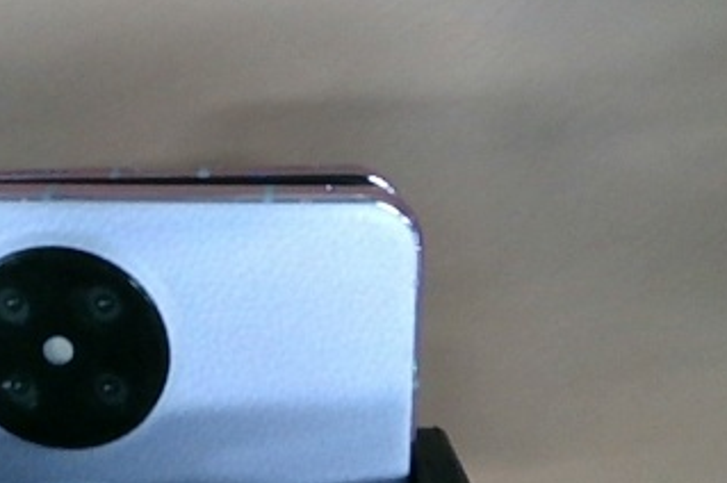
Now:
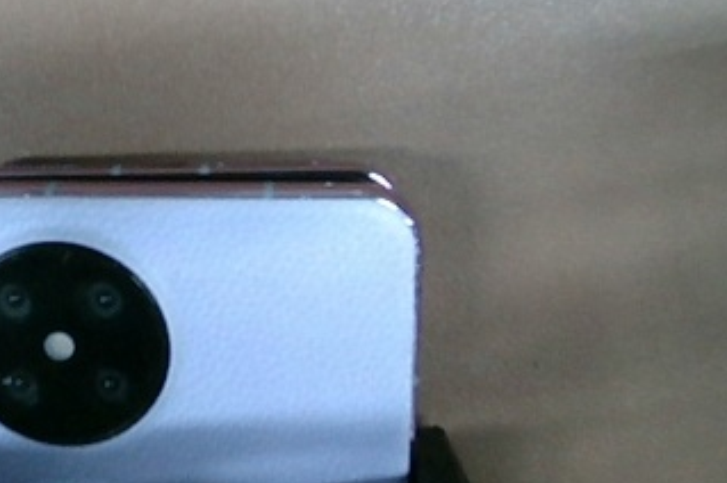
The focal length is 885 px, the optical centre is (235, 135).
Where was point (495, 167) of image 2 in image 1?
out of view
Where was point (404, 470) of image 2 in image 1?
on the gripper
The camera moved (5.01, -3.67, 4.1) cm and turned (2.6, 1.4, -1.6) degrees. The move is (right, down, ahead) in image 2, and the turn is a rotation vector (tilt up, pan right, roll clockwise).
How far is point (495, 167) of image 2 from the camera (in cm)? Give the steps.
Same point in image 1: out of view, so can't triangulate
Depth ≈ 14.5 cm
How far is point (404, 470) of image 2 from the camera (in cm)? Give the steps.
Same point in image 1: it moves with the camera, so can't triangulate
Depth ≈ 12.9 cm
